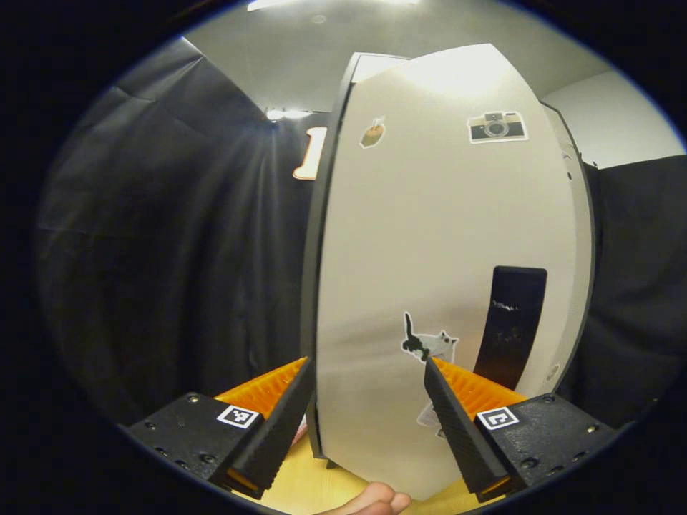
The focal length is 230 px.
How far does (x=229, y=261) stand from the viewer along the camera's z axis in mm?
725

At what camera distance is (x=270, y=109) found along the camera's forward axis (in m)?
0.821

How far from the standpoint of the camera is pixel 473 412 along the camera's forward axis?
2.73 inches

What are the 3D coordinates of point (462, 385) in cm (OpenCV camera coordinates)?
(6.3, 8.1, 9.5)

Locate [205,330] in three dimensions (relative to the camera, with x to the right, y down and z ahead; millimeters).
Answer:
(-447, 254, 595)

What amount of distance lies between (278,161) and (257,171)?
0.100 m

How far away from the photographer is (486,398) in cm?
7.6

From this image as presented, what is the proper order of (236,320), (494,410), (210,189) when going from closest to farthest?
1. (494,410)
2. (210,189)
3. (236,320)

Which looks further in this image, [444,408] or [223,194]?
[223,194]

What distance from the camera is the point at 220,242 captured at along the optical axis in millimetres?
690

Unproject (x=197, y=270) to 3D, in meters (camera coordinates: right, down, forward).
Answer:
(-0.439, 0.040, 0.585)

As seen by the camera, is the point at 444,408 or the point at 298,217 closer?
the point at 444,408

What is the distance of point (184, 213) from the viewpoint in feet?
1.683

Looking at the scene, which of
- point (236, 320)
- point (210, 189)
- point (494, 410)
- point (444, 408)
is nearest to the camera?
point (494, 410)

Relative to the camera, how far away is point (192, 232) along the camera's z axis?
0.551 meters

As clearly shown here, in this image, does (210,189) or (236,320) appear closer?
(210,189)

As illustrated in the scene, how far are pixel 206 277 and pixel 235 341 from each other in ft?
0.882

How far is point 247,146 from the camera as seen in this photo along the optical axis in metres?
0.736

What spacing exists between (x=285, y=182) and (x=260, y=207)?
0.144 metres

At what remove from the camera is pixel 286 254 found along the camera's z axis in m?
0.797

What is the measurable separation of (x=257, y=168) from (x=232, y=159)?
165mm

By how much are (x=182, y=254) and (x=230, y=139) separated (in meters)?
0.468

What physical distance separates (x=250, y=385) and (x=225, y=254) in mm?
705
